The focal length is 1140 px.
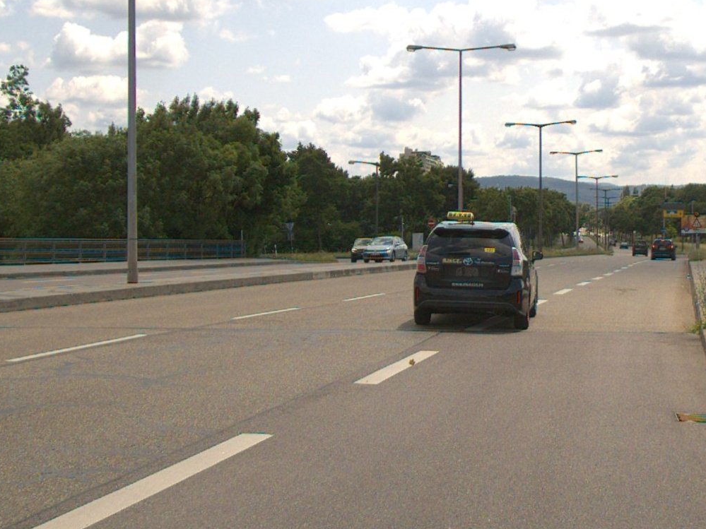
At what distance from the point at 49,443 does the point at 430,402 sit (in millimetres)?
3440

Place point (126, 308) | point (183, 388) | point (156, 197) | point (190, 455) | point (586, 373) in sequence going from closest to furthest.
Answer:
point (190, 455)
point (183, 388)
point (586, 373)
point (126, 308)
point (156, 197)

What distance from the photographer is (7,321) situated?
16.8 meters

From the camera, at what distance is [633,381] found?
11.5 m

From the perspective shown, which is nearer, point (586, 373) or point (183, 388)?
point (183, 388)

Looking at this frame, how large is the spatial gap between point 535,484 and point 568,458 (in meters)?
0.79

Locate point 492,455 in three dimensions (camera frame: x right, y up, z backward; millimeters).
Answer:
(946, -1230, -7729)

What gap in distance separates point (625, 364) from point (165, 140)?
53.9 metres

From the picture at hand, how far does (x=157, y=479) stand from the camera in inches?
273

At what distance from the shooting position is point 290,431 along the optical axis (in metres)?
8.55

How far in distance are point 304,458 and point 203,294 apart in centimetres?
1672

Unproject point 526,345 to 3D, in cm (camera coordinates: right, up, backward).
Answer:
(225, -101, -1468)

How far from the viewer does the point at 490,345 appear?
15.9 meters

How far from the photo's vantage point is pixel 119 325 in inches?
641

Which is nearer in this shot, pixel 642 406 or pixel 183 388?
pixel 642 406

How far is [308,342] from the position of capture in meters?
14.7

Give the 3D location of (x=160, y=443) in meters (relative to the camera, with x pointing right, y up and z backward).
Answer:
(-1.33, -1.17, -8.07)

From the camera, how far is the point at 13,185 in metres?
76.0

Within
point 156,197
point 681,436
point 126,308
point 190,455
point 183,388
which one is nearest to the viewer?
point 190,455

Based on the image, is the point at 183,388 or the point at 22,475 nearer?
the point at 22,475

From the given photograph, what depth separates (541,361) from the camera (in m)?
13.1

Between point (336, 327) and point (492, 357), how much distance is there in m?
3.77

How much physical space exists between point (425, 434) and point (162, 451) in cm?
197
